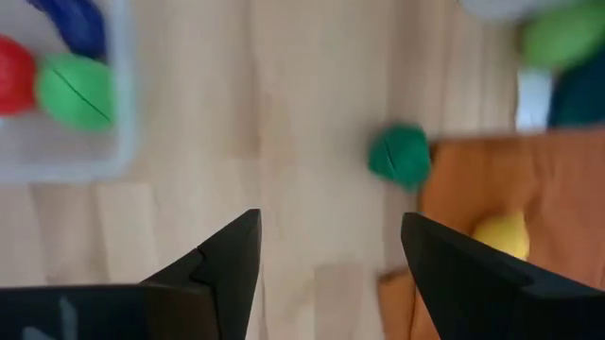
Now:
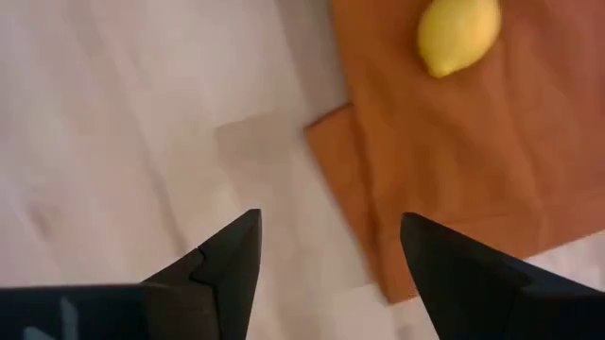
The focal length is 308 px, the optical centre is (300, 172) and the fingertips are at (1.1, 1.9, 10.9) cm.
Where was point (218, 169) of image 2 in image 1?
[309, 293]
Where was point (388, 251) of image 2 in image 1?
out of view
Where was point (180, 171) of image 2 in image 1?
[281, 289]
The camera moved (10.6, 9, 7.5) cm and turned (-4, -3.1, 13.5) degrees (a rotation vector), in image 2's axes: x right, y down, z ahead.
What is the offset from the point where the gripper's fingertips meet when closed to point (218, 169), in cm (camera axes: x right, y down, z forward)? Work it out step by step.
In image 1: (309, 293)
Lens distortion: small
With the camera's turn undone = (309, 293) rotated by (4, 3.1, -13.5) degrees = (350, 262)
Parallax in x = 350 - 218 = 132 px
Pixels from centre = 350 - 300 = 50 px
Depth = (focal length * move right - pixels from centre * move ahead) / parallax = (308 * 10.6 - 50 * 7.5) / 132 = (3264.8 - 375) / 132 = 2889.8 / 132 = 21.9 cm
Right of the camera = (x - centre x) * depth / focal length = (218 - 300) * 21.9 / 308 = -5.8 cm
Down from the camera = (y - centre y) * depth / focal length = (169 - 172) * 21.9 / 308 = -0.2 cm
From the fingertips = (right, down, depth) - fingertips = (-5.8, -0.2, 21.9) - (1.1, 1.9, 10.9) = (-6.9, -2.1, 11.0) cm
Between the fingers? no
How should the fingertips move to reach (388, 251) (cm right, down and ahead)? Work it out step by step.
In image 1: out of view, so can't triangulate
Depth ≈ 23.7 cm
Right of the camera = (x - centre x) * depth / focal length = (388 - 300) * 23.7 / 308 = 6.8 cm
Down from the camera = (y - centre y) * depth / focal length = (251 - 172) * 23.7 / 308 = 6.1 cm
From the fingertips = (right, down, depth) - fingertips = (6.8, 6.1, 23.7) - (1.1, 1.9, 10.9) = (5.7, 4.2, 12.8) cm
Between the fingers? no
